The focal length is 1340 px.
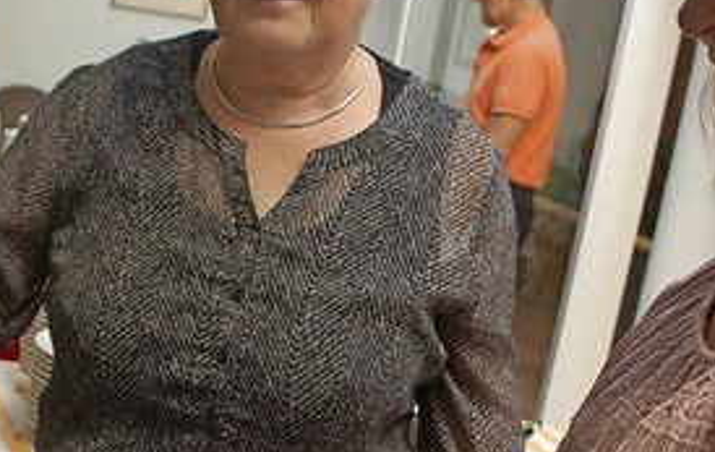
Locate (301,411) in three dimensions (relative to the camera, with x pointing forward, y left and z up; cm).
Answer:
(115, 5, -16)

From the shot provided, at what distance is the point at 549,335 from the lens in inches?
162

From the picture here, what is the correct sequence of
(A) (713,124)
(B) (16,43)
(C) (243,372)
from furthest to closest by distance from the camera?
(B) (16,43) > (C) (243,372) > (A) (713,124)

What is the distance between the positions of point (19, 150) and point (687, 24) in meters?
0.71

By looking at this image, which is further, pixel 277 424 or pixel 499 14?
pixel 499 14

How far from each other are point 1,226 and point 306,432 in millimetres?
362

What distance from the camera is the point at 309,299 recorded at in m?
1.16

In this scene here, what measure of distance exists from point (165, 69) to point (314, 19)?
0.16 metres

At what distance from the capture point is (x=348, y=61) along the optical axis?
129 cm

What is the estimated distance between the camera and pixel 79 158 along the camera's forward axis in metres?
1.25

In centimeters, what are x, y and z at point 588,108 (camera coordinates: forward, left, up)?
(412, -68, 34)

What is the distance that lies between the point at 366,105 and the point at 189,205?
20 centimetres

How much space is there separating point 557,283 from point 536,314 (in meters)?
0.18

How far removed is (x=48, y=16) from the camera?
20.7 feet

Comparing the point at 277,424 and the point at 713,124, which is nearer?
the point at 713,124

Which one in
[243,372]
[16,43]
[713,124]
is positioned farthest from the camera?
[16,43]

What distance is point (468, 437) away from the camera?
4.10 feet

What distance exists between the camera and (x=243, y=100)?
4.14 feet

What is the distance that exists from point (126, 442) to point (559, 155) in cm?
322

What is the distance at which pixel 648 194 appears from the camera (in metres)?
3.82

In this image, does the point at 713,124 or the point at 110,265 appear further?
the point at 110,265

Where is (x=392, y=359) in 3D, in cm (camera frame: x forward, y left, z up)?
(118, -3, -12)

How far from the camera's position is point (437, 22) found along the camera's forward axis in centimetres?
601
